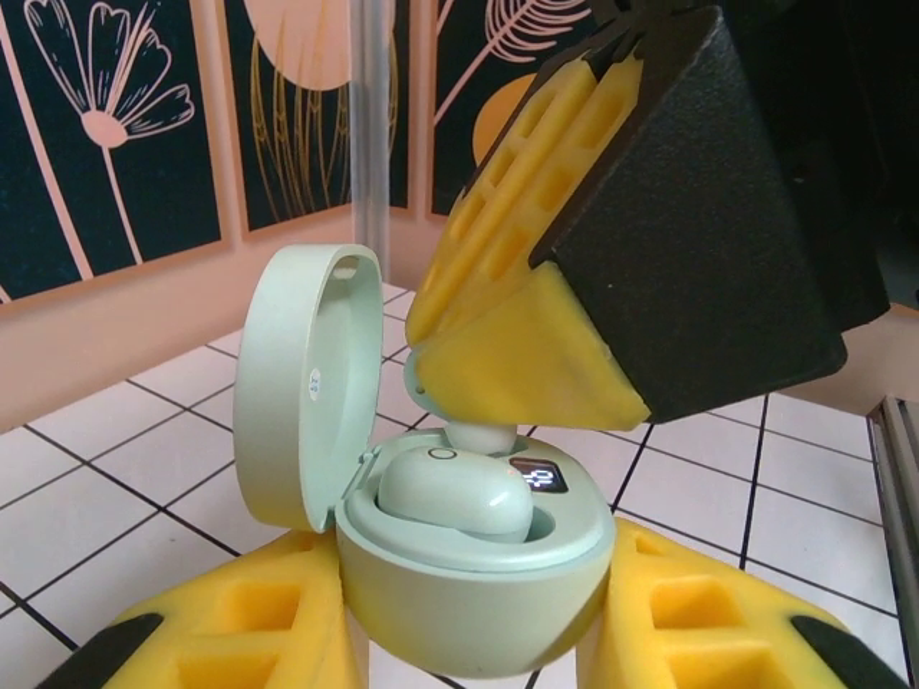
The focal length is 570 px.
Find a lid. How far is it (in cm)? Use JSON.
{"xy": [308, 369], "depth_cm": 6.4}
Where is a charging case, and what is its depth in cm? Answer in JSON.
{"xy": [457, 603], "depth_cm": 6.4}
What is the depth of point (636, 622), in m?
0.064
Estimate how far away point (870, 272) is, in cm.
9.0
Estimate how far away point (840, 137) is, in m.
0.082
